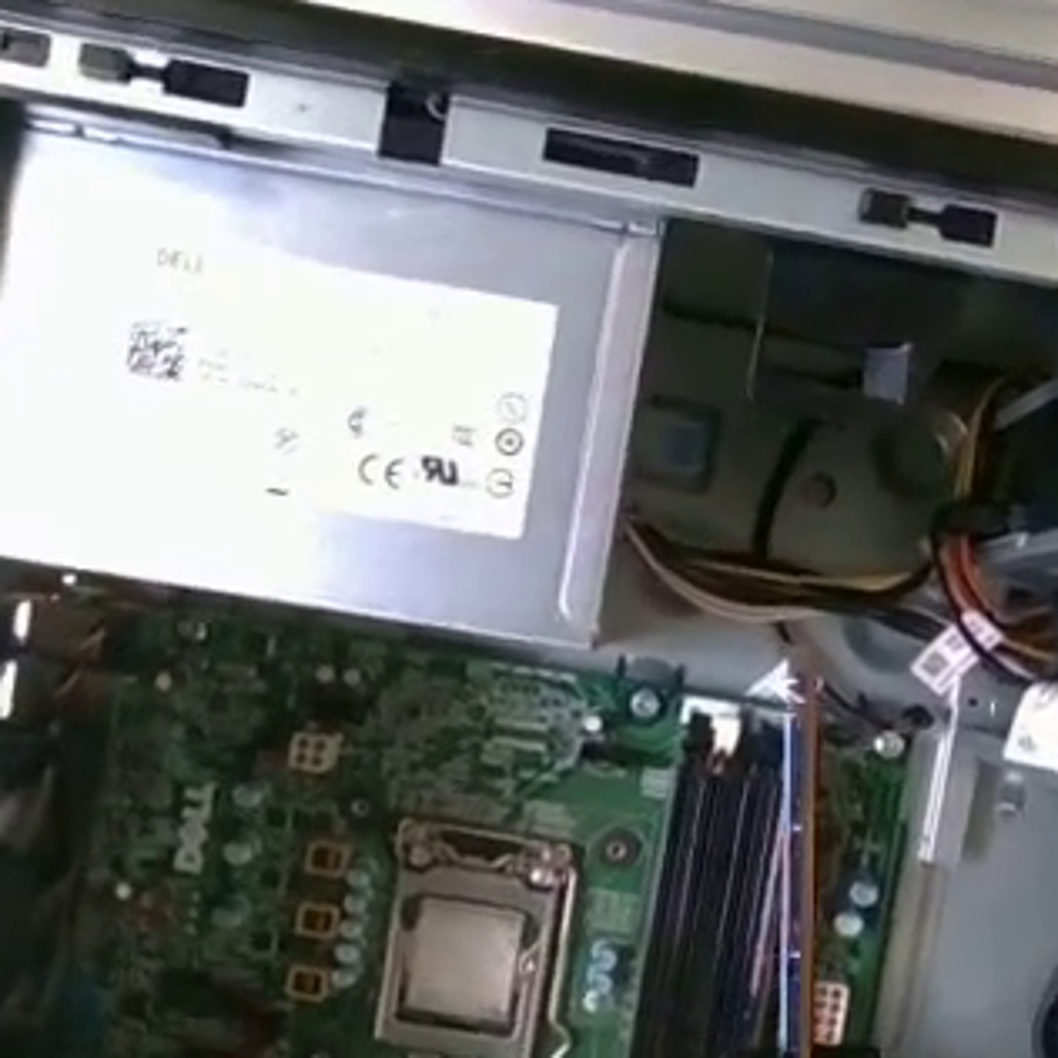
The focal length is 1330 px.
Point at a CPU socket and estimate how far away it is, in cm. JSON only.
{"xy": [480, 919], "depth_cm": 38.0}
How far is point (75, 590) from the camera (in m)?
0.323
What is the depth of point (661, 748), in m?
0.386
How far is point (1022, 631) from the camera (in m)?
0.369
